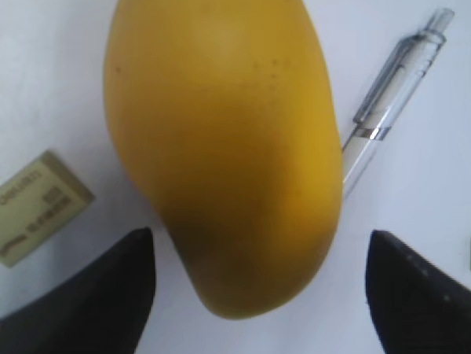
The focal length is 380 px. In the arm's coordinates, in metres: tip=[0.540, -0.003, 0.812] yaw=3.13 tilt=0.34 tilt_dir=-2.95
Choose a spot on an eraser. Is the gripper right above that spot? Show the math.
Eraser: at (44, 196)
Spot straight below the gripper: (258, 255)
Gap right in the image ≈ -0.061 m
Gap up in the image ≈ 0.017 m
Image right, in the arm's axes = (cos(yaw), sin(yaw)) = (cos(3.13), sin(3.13)) = (-1.000, 0.012)
Image up, in the arm's axes = (-sin(yaw), cos(yaw)) = (-0.012, -1.000)
Move = gap right · image right + gap up · image up = -0.061 · (-1.000, 0.012) + 0.017 · (-0.012, -1.000) = (0.061, -0.018) m
New position = tip + move = (0.540, -0.003) + (0.061, -0.018) = (0.601, -0.021) m
Length of the move = √(0.061² + (-0.018)²) = 0.064 m
Lined up (within 0.02 m)? 0.064 ≥ 0.02, so no
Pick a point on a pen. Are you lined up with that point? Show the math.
Pen: at (410, 60)
Spot straight below the gripper: (258, 255)
Gap right in the image ≈ 0.071 m
Gap up in the image ≈ 0.056 m
Image right, in the arm's axes = (cos(yaw), sin(yaw)) = (cos(3.13), sin(3.13)) = (-1.000, 0.012)
Image up, in the arm's axes = (-sin(yaw), cos(yaw)) = (-0.012, -1.000)
Move = gap right · image right + gap up · image up = 0.071 · (-1.000, 0.012) + 0.056 · (-0.012, -1.000) = (-0.072, -0.055) m
New position = tip + move = (0.540, -0.003) + (-0.072, -0.055) = (0.468, -0.058) m
Length of the move = √((-0.072)² + (-0.055)²) = 0.091 m
Lined up (within 0.02 m)? 0.091 ≥ 0.02, so no
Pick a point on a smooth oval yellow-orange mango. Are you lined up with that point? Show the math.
Smooth oval yellow-orange mango: at (222, 124)
Spot straight below the gripper: (258, 255)
Gap right in the image ≈ -0.015 m
Gap up in the image ≈ 0.046 m
Image right, in the arm's axes = (cos(yaw), sin(yaw)) = (cos(3.13), sin(3.13)) = (-1.000, 0.012)
Image up, in the arm's axes = (-sin(yaw), cos(yaw)) = (-0.012, -1.000)
Move = gap right · image right + gap up · image up = -0.015 · (-1.000, 0.012) + 0.046 · (-0.012, -1.000) = (0.014, -0.046) m
New position = tip + move = (0.540, -0.003) + (0.014, -0.046) = (0.554, -0.049) m
Length of the move = √(0.014² + (-0.046)²) = 0.048 m
Lined up (within 0.02 m)? 0.048 ≥ 0.02, so no
